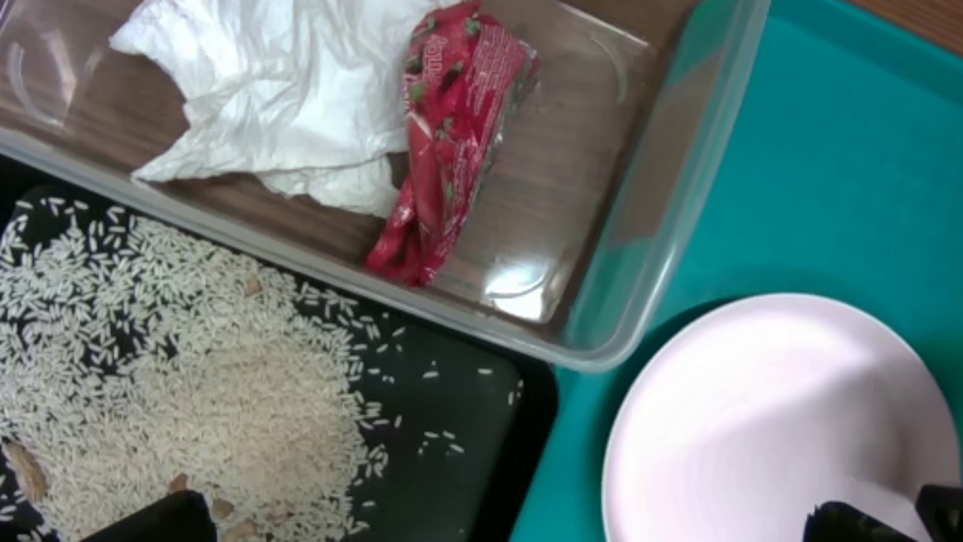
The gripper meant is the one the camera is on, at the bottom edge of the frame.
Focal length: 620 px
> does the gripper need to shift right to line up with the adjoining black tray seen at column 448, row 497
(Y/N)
N
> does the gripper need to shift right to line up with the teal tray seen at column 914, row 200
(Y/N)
Y
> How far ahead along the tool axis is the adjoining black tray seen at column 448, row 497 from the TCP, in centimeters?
Around 15.7 cm
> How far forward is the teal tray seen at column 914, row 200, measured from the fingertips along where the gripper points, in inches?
Around 9.9 in
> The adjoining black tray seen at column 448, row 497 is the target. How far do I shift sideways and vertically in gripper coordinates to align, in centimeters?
3.1 cm to the left and 14.2 cm down
